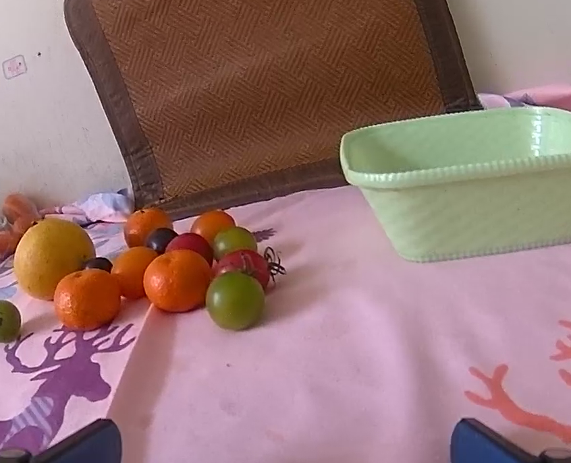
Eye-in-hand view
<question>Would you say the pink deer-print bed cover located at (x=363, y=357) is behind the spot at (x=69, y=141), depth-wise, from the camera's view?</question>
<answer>nope</answer>
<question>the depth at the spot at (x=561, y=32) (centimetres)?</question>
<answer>About 48.5 centimetres from the camera.</answer>
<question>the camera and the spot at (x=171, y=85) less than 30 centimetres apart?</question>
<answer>nope</answer>
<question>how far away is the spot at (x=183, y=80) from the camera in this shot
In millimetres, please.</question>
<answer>Roughly 520 millimetres.</answer>
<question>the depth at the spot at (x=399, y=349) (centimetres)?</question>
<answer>About 19.7 centimetres.</answer>
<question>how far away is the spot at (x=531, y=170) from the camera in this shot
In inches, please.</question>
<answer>The spot at (x=531, y=170) sits about 8.5 inches away.</answer>
